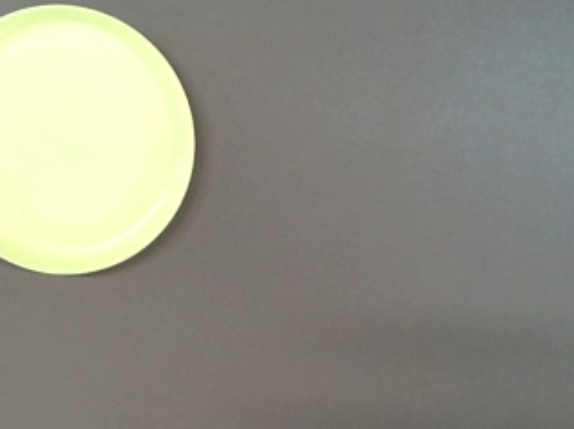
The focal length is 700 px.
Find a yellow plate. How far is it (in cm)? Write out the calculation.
Position in the image: (62, 116)
Endpoints: (62, 6), (62, 274)
Apparent span = 274 - 6 = 268 px
Actual span ≈ 18.6 cm
Distance from the camera = focal length * actual span / apparent span = 700 * 18.6 / 268 = 48.6 cm
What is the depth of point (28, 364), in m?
0.54
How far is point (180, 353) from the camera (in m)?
0.54
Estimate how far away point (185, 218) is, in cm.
52.0
